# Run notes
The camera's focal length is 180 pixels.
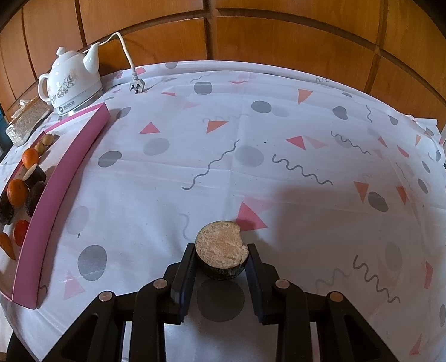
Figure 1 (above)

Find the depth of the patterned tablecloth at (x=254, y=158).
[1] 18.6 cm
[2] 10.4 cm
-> 1
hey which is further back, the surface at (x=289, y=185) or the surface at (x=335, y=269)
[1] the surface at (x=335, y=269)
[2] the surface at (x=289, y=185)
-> 2
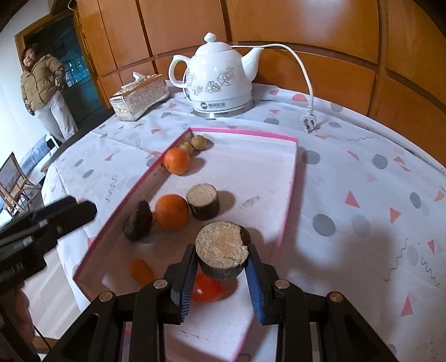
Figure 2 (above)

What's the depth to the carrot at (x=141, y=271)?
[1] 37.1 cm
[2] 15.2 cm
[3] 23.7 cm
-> 2
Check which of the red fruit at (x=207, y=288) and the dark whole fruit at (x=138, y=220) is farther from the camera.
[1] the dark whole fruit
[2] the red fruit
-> 1
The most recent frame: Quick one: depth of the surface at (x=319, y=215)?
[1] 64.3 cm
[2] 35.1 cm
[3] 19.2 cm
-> 3
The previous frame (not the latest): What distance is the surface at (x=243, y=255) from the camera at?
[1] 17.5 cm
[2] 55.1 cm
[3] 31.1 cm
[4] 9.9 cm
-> 4
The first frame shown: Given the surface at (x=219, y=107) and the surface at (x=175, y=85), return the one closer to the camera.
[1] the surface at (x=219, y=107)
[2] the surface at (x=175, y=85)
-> 1
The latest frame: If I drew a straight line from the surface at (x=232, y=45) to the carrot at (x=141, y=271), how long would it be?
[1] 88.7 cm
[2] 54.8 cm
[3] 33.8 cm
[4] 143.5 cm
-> 2
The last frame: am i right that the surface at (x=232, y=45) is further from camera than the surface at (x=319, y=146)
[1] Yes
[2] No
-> 1
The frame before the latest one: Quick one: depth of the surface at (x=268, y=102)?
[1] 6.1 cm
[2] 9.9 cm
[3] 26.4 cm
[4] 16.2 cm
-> 3
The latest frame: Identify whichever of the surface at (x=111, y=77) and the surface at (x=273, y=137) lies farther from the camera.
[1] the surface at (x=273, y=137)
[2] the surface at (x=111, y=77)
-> 2
